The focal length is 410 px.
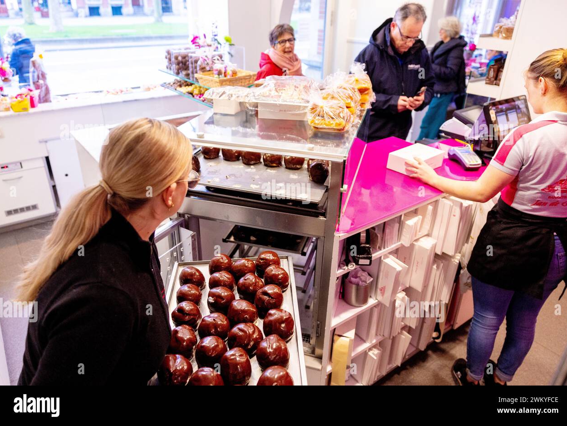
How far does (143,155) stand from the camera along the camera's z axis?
43.0 inches

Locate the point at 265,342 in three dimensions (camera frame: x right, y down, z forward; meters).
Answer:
(-0.06, 0.44, 1.40)

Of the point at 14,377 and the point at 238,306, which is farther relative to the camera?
the point at 14,377

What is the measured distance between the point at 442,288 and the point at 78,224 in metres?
2.28

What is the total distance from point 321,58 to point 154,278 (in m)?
6.34

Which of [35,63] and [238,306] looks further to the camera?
[35,63]

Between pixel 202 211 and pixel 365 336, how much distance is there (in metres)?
1.26

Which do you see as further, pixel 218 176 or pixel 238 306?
pixel 218 176

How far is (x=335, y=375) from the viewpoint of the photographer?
2270 mm

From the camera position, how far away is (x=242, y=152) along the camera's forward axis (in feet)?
6.94

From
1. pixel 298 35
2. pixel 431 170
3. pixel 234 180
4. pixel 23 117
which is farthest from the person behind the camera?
pixel 298 35

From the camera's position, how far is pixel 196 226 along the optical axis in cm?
224

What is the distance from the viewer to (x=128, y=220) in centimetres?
117

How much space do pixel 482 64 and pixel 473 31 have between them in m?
1.24

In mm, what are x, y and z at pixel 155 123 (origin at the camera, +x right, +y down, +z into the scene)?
(-358, -249, 1143)

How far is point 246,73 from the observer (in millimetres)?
3443

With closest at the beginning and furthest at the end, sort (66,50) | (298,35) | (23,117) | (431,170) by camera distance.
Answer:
1. (431,170)
2. (23,117)
3. (66,50)
4. (298,35)

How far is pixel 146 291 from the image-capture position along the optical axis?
1.21m

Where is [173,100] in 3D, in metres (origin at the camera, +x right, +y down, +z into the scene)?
(-1.38, -1.41, 5.15)

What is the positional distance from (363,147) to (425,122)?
10.6 feet

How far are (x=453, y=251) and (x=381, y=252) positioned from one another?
59 cm

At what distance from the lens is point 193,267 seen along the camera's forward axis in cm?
178

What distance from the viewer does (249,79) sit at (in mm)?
3377
